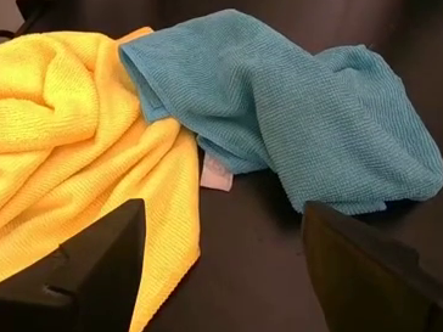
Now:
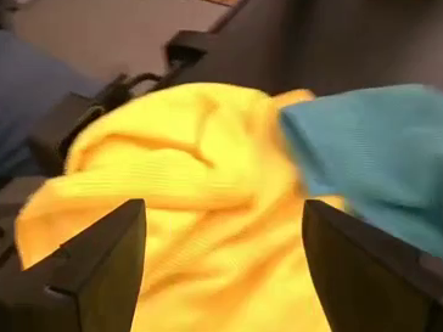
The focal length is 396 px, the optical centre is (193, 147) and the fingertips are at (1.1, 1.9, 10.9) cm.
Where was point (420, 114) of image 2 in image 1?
[231, 35]
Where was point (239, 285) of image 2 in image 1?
[87, 210]
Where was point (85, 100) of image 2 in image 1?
out of view
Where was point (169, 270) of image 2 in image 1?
[18, 209]
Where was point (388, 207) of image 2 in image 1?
[211, 120]
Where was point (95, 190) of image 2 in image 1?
out of view
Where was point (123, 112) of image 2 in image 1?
out of view
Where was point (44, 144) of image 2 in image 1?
out of view
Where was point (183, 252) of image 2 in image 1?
[29, 190]
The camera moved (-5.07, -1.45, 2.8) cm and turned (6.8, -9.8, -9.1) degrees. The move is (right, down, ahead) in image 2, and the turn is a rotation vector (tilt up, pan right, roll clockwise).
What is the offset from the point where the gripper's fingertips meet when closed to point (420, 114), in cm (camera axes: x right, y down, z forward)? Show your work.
In image 1: (231, 35)
Lens distortion: small
With the camera's turn undone = (231, 35) rotated by (-6.8, 9.8, 9.1) degrees = (313, 94)
Disparity in x = 313 - 420 = -107 px
Pixels from centre = 313 - 193 = 120 px
Depth = (focal length * move right - pixels from centre * move ahead) / disparity = (396 * (-5.07) - 120 * 2.8) / (-107) = (-2007.72 - 336) / (-107) = -2343.72 / (-107) = 21.9 cm
Right of the camera ≈ 12.7 cm
Down from the camera ≈ -1.8 cm
Offset = (right, down, depth) - fingertips = (12.7, -1.8, 21.9) - (1.1, 1.9, 10.9) = (11.6, -3.7, 11.0) cm
Between the fingers? no
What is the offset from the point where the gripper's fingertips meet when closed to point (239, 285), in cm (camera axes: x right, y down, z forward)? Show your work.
In image 1: (87, 210)
Lens distortion: small
With the camera's turn undone = (87, 210) rotated by (-6.8, 9.8, 9.1) degrees = (143, 244)
Disparity in x = 143 - 239 = -96 px
Pixels from centre = 143 - 193 = -50 px
Depth = (focal length * move right - pixels from centre * move ahead) / disparity = (396 * (-5.07) - (-50) * 2.8) / (-96) = (-2007.72 - (-140)) / (-96) = -1867.72 / (-96) = 19.5 cm
Right of the camera = (x - centre x) * depth / focal length = (239 - 193) * 19.5 / 396 = 2.3 cm
Down from the camera = (y - centre y) * depth / focal length = (285 - 147) * 19.5 / 396 = 6.8 cm
Offset = (right, down, depth) - fingertips = (2.3, 6.8, 19.5) - (1.1, 1.9, 10.9) = (1.2, 4.9, 8.6) cm
Between the fingers? no
